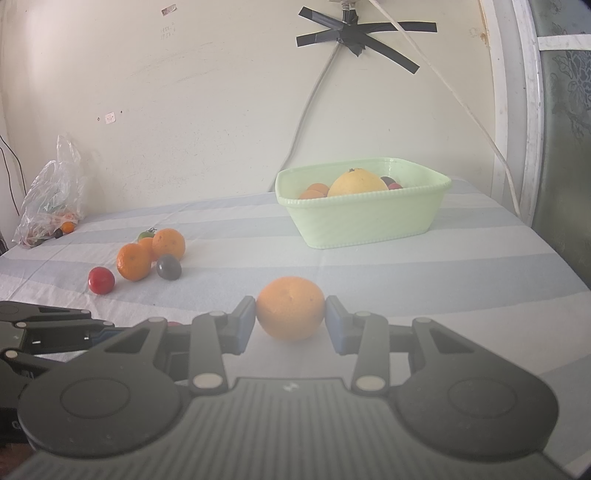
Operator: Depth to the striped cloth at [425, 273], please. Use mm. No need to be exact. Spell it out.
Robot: One hundred ninety-six millimetres.
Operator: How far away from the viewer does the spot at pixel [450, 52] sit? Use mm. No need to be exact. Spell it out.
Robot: Three hundred eighteen millimetres.
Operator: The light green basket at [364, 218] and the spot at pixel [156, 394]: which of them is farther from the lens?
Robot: The light green basket at [364, 218].
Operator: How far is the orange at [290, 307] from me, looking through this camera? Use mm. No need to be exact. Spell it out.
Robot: One hundred thirty-four millimetres.
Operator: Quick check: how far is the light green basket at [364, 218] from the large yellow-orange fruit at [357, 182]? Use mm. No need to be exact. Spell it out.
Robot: Thirty-seven millimetres.
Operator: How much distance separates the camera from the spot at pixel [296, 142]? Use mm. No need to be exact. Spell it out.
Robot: Four hundred forty-four millimetres.
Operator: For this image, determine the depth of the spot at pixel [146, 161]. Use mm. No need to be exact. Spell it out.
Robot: Four hundred ninety-nine millimetres.
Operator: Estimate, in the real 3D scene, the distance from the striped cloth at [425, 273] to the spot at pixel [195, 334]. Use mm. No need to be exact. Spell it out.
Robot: One hundred seventy-nine millimetres.
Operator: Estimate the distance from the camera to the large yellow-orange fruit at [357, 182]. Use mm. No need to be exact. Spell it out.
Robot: Two hundred forty-seven millimetres.
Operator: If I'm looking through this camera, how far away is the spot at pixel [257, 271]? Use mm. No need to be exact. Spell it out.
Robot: Two hundred forty-two millimetres.
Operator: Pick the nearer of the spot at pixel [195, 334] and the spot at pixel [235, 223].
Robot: The spot at pixel [195, 334].
